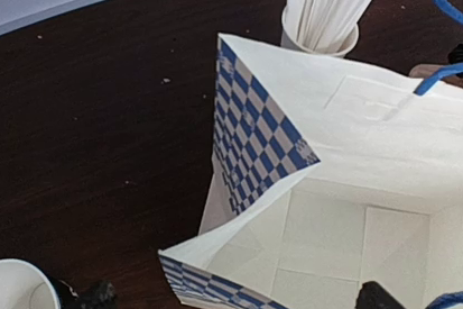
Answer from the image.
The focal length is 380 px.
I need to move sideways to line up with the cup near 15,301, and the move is 0.224 meters left.
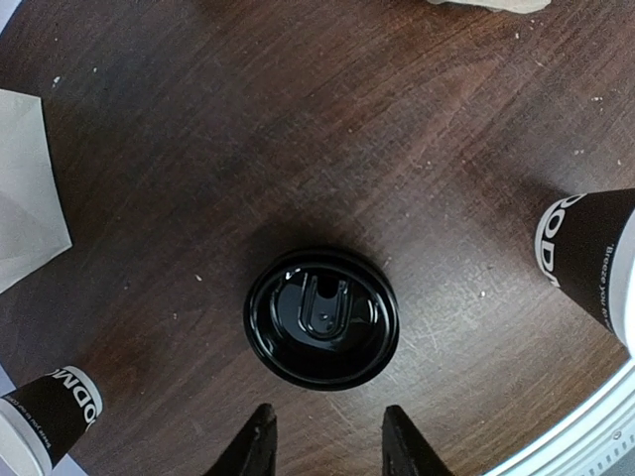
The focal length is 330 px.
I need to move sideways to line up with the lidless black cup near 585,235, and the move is 0.127 meters right.
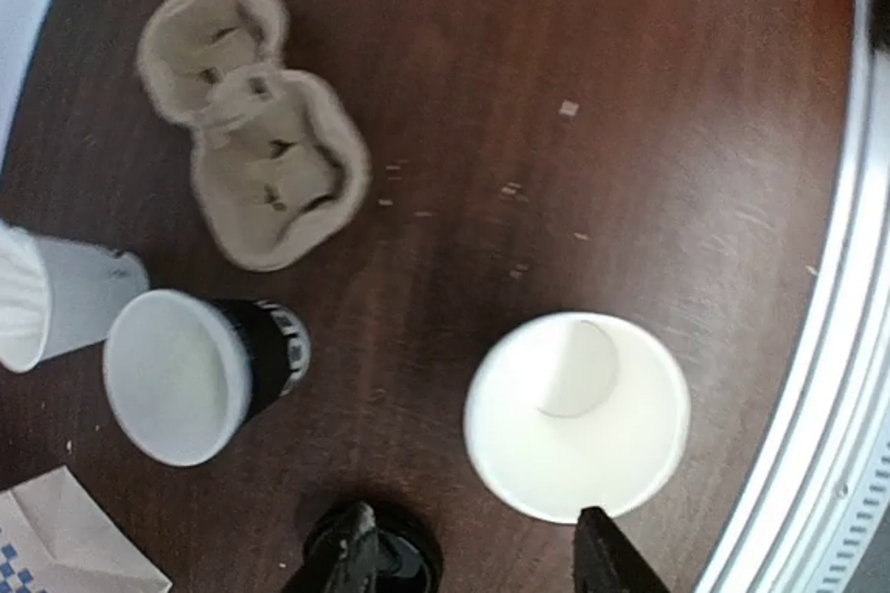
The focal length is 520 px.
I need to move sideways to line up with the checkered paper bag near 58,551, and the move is 0.343 meters left.
